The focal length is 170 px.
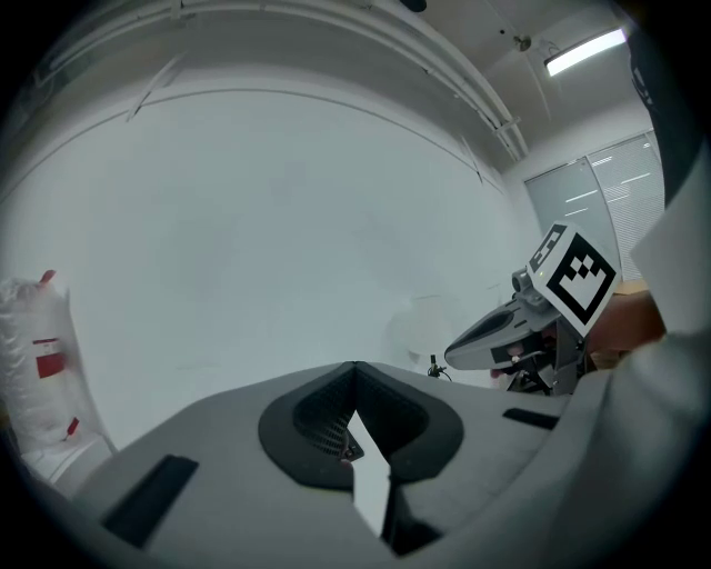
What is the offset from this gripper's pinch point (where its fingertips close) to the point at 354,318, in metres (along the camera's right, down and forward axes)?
(-0.007, 0.063, 0.405)

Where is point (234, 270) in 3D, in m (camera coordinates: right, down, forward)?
(-0.315, -0.028, 0.386)

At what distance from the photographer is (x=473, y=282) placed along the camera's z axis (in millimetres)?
857

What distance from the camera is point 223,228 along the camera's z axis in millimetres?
382

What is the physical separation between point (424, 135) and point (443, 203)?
63.6 centimetres

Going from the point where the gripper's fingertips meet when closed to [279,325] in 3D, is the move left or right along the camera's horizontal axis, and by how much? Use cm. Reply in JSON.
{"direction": "left", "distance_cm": 20.9}

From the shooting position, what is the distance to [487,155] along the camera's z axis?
1.686 meters

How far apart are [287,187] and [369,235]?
32.1cm

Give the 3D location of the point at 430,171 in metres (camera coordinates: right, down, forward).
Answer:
(0.456, -0.660, 0.852)

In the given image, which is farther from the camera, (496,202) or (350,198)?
(496,202)

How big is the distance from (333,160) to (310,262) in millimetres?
427

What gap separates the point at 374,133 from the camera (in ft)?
2.298

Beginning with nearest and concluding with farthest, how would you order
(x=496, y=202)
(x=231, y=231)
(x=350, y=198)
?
(x=231, y=231), (x=350, y=198), (x=496, y=202)

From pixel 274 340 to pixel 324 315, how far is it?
0.155 meters

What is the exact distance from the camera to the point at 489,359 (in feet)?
0.417

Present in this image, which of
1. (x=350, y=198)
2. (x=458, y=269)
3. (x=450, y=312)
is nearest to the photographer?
(x=350, y=198)

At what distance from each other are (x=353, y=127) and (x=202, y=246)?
824 mm

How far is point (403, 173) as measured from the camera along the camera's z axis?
73.4cm

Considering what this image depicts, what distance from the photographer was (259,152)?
442 millimetres

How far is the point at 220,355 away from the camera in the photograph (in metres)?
0.340

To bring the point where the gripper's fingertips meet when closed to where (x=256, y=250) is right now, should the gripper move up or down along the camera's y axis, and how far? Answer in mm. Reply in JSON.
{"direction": "up", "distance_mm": 138}

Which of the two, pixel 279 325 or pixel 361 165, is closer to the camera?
pixel 279 325

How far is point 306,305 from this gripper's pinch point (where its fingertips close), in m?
0.376

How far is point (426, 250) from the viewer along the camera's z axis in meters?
0.704

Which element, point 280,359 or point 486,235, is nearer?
point 280,359

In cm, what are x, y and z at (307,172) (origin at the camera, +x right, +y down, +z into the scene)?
(-16.5, -37.8, 51.2)

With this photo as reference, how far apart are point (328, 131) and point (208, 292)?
0.759m
